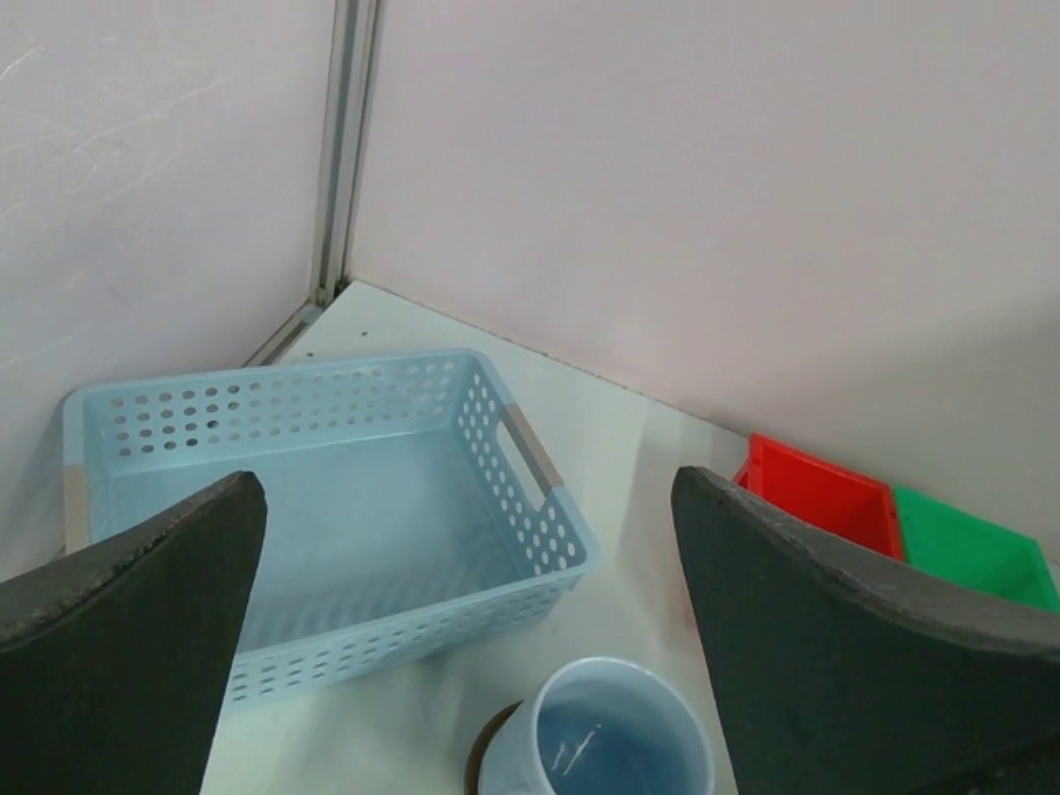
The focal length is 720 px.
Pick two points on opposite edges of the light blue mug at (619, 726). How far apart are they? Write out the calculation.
Physical size ≈ 9.7 cm
Edges: (504, 726), (699, 726)
Size in the image = 699 - 504 = 195 px
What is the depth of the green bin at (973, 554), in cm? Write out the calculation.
Physical size ≈ 12.7 cm
Edges: (899, 523), (1054, 586)
Size in the image = √((1054 - 899)² + (586 - 523)²) = 167 px
Depth = focal length · physical size / size in the image = 720 · 12.7 / 167 = 54.8 cm
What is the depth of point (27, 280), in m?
0.386
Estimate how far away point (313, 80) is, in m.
0.599
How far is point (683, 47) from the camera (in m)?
0.539
